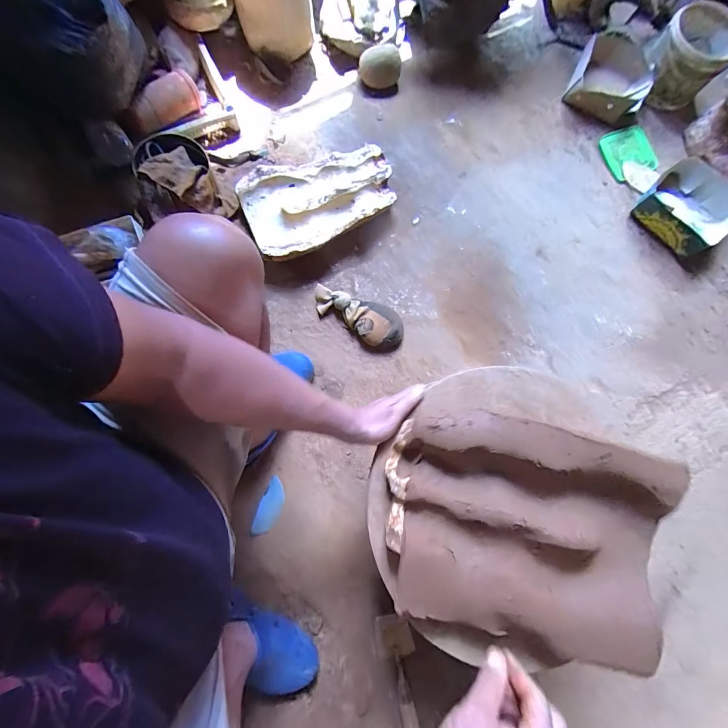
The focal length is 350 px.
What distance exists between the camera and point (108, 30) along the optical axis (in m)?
0.559

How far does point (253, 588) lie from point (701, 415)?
107.2 cm

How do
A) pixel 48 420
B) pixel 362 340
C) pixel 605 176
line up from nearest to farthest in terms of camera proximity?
pixel 48 420 < pixel 362 340 < pixel 605 176

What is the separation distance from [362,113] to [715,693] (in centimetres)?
149.3

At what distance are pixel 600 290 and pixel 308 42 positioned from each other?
3.361 feet

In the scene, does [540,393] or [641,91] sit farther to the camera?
[641,91]

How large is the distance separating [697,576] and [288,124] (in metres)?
1.405

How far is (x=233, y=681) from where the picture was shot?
1.776 ft

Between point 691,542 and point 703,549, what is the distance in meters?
0.029

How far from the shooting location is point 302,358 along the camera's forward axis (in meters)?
0.773

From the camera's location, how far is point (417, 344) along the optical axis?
0.820 meters

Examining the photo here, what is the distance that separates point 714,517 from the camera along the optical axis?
771mm

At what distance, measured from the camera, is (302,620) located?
2.311ft

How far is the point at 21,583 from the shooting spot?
0.163m

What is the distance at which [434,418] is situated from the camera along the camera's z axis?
457 millimetres

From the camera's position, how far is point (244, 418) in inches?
15.05

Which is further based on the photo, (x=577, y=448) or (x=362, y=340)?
(x=362, y=340)

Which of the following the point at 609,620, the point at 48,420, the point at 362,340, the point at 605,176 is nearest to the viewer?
the point at 48,420

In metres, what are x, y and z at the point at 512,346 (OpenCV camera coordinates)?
(0.351, -0.040, 0.823)

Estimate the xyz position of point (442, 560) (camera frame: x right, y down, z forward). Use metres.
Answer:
(0.096, 0.240, 0.427)

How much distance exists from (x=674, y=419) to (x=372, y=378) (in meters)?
0.707

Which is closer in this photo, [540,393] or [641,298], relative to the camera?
[540,393]

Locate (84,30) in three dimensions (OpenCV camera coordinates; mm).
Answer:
(-452, -539, 564)
